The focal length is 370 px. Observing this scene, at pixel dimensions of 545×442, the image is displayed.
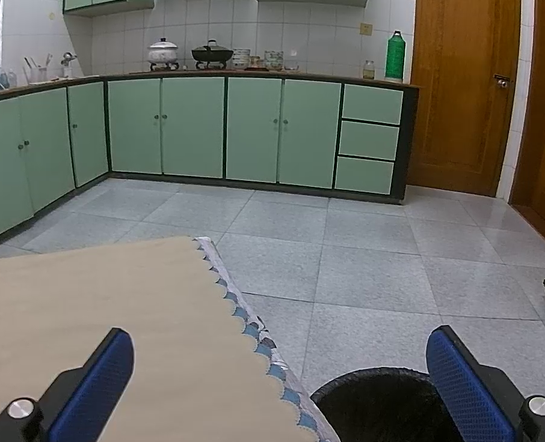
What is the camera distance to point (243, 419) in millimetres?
308

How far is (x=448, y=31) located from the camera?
2219 mm

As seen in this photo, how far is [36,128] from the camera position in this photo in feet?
5.645

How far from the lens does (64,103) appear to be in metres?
1.921

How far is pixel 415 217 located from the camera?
2.085 metres

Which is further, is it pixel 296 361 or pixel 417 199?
pixel 417 199

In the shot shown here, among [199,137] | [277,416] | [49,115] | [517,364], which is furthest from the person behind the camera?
[199,137]

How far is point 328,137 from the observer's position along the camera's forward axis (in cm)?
218.9

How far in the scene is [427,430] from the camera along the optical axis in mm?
580

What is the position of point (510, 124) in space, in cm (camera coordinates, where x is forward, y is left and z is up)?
(237.5, -185.4, 76.2)

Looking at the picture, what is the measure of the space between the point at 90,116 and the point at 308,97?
1.455 metres

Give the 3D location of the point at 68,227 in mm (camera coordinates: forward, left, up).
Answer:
(1791, 1110, -32)

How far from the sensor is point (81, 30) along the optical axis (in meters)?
2.496

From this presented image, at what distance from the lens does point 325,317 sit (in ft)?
4.037

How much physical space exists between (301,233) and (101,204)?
1.237 m

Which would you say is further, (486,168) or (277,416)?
(486,168)

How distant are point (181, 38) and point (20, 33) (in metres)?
1.259

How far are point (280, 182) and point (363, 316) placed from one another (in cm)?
128.7

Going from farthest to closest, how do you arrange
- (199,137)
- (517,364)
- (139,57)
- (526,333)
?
(139,57) → (199,137) → (526,333) → (517,364)

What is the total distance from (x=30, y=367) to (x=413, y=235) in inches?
72.51

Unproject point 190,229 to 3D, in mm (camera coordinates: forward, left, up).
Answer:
(1826, 413, -44)

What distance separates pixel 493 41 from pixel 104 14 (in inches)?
122.90

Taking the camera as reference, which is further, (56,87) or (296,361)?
(56,87)
